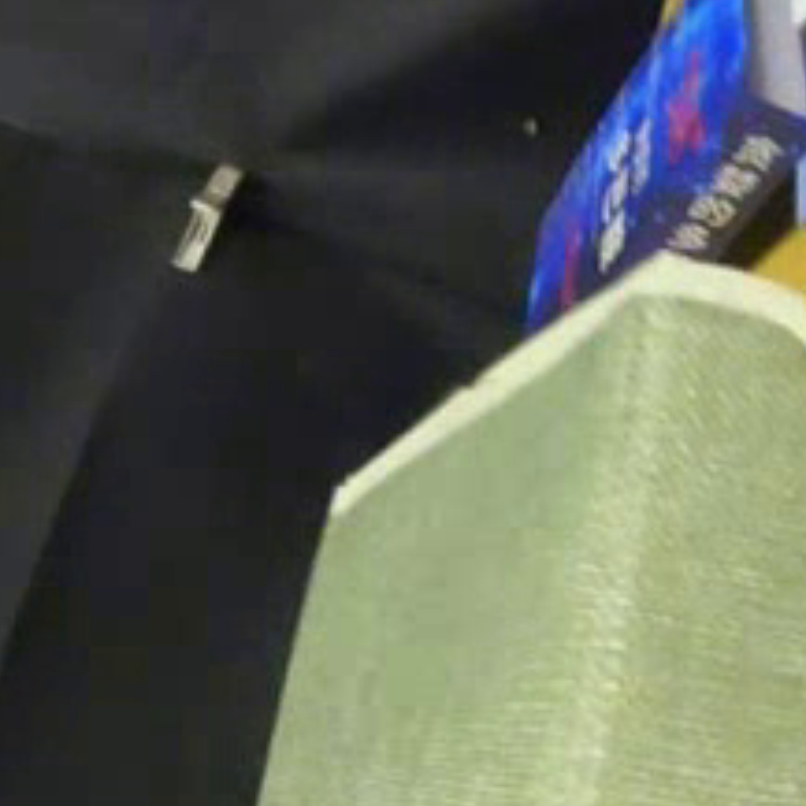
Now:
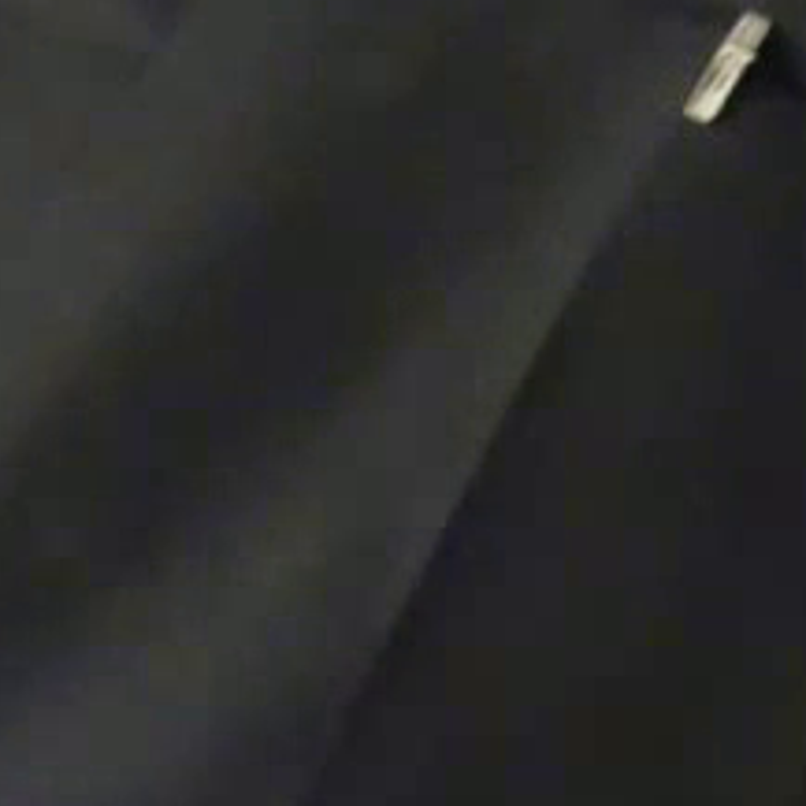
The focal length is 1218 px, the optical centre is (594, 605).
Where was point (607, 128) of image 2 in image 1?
[108, 287]
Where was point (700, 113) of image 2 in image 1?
[187, 263]
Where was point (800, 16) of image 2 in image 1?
[270, 162]
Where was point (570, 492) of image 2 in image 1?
[103, 611]
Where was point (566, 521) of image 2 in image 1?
[103, 637]
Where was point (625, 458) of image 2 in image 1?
[147, 575]
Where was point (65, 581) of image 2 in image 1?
out of view
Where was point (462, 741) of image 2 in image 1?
out of view
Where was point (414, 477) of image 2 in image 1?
out of view
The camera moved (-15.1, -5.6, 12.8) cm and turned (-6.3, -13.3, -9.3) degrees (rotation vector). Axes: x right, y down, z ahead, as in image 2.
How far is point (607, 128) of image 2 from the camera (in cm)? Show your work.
Same point in image 1: (108, 287)
Lens distortion: too large to triangulate
Depth ~ 93.3 cm
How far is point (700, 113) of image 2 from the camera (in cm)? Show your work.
Same point in image 1: (187, 263)
Lens distortion: too large to triangulate
Depth ~ 92.3 cm
